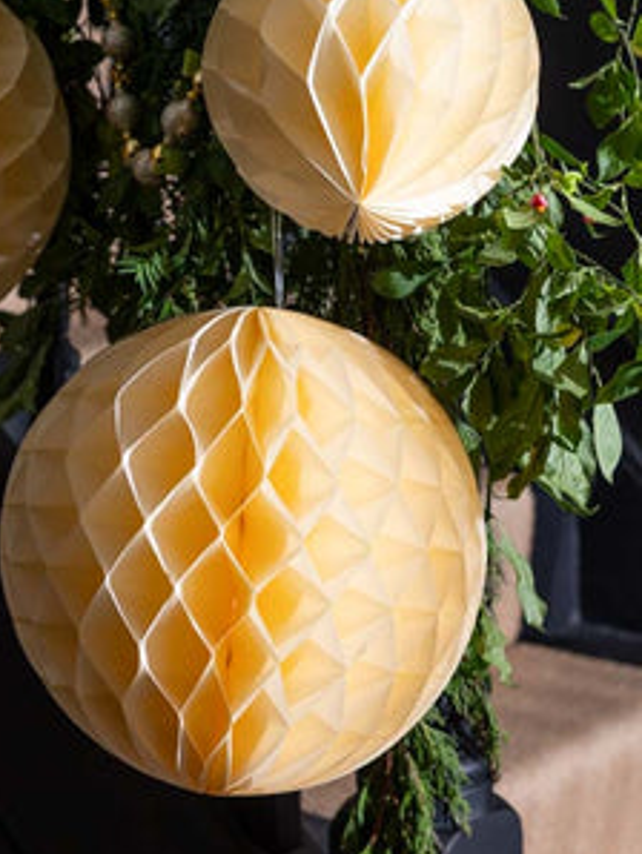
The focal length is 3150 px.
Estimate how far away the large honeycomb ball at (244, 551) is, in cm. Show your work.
Endpoints: (0, 551), (486, 551)
Physical size ≈ 24.8 cm
Size in pixels = 486 − 0 = 486 px
Distance from the camera = focal length × physical size / size in pixels = 3150 × 24.8 / 486 = 160.7 cm
